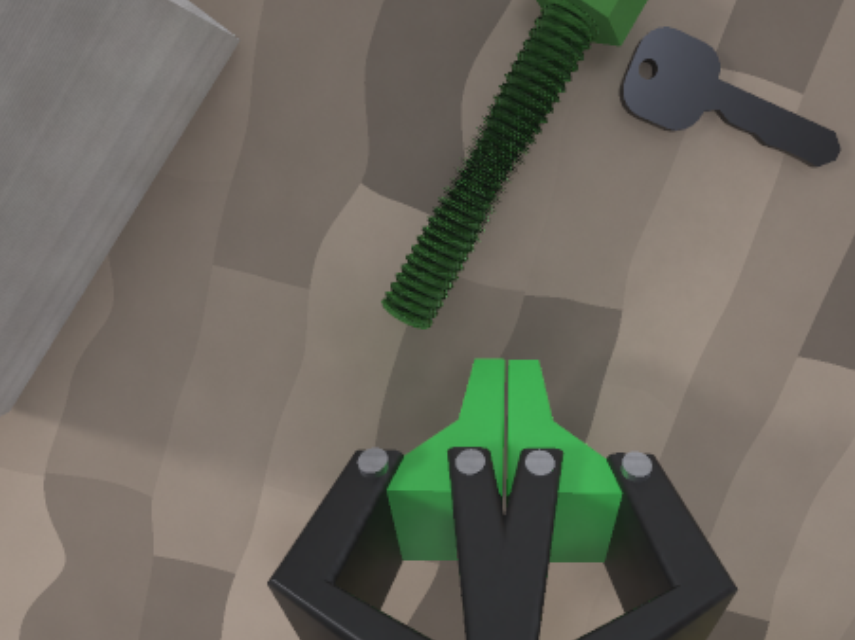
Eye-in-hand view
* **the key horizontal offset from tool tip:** 40 millimeters to the right
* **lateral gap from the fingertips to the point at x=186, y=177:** 68 millimeters to the left
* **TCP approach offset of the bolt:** 29 millimeters
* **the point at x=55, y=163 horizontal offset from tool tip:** 70 millimeters to the left
